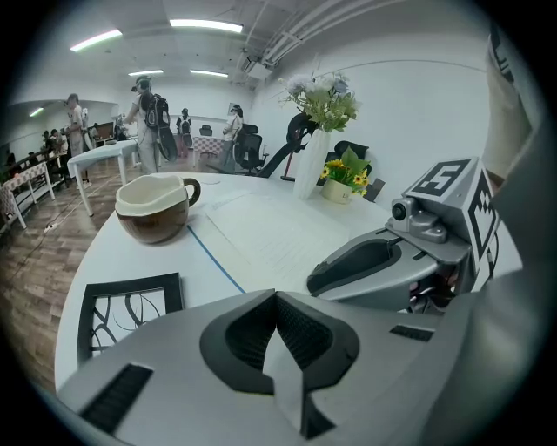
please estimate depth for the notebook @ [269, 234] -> Around 220 millimetres
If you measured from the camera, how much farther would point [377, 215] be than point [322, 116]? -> Around 252 millimetres
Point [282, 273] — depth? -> Around 162 millimetres
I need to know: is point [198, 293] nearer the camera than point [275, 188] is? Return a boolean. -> True
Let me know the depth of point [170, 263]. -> Around 127 millimetres
